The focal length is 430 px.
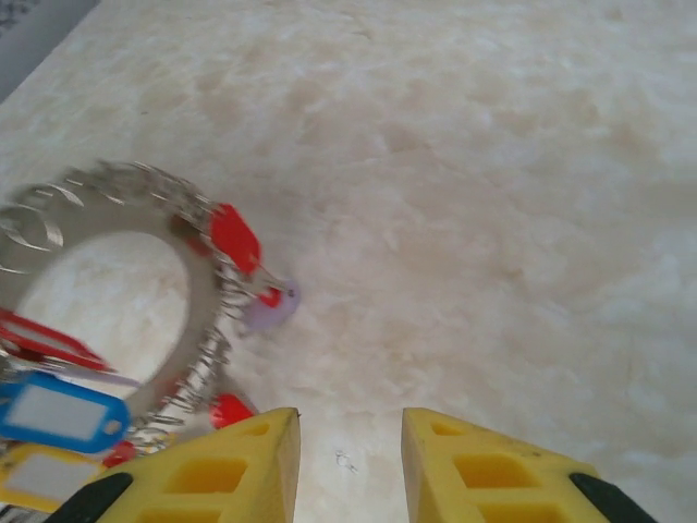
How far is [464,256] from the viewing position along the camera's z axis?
11.35 inches

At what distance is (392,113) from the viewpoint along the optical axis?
37.3 centimetres

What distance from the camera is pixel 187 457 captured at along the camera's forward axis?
70 mm

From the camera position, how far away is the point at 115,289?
1.191ft

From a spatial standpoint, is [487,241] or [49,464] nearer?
[49,464]

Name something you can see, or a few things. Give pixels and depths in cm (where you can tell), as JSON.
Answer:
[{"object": "red-tagged key", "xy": [233, 241], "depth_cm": 21.8}, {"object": "keyring", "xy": [195, 286]}]

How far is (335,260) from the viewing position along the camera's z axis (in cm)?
31.5

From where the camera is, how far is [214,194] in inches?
15.20

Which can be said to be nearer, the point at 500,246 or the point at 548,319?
the point at 548,319

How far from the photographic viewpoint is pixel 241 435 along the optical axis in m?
0.076

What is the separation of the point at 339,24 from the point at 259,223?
0.260 metres

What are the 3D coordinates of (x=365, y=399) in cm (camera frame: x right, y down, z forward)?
(1.0, 8.1, 26.1)

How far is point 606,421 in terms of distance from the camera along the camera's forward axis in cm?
22.1

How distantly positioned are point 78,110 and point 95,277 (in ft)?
0.916

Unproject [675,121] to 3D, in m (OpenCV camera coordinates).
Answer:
(0.226, -0.100, 0.293)

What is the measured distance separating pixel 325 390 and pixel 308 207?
14.8 centimetres

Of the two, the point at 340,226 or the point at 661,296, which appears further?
the point at 340,226

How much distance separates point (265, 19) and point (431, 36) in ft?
0.727
